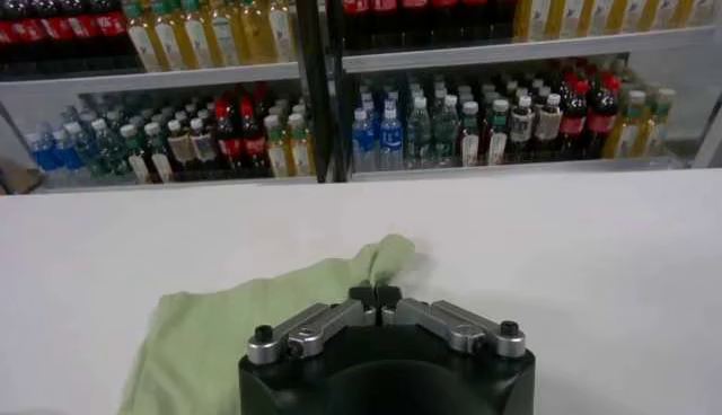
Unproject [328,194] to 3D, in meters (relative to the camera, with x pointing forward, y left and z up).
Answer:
(0.313, 0.030, 0.015)

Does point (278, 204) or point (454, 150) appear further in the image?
point (454, 150)

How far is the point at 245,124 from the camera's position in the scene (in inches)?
41.17

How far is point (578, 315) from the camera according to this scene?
0.201m

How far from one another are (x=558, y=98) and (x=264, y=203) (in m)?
0.936

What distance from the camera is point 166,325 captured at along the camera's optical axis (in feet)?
0.711

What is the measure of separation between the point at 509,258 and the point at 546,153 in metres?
0.931

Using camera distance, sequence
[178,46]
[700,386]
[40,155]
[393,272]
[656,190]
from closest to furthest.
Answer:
[700,386] < [393,272] < [656,190] < [178,46] < [40,155]

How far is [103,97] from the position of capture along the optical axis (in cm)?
127.0

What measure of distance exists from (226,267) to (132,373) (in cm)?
8.0

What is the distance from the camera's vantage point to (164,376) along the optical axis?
192 mm

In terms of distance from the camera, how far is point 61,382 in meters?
0.192

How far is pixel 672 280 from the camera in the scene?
0.705ft

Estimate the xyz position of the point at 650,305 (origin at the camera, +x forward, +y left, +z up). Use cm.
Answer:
(20.3, -15.6, -5.1)

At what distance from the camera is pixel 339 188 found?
1.045 ft

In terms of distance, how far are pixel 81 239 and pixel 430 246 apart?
26.7 centimetres

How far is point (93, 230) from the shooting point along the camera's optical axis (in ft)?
0.975

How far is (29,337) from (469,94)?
1.097 meters

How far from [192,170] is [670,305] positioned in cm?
117.1

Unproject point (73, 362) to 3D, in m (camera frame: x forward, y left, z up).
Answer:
(0.201, 0.158, -0.082)

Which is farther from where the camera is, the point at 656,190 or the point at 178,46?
the point at 178,46

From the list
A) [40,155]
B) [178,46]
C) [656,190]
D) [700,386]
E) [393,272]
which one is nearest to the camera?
[700,386]
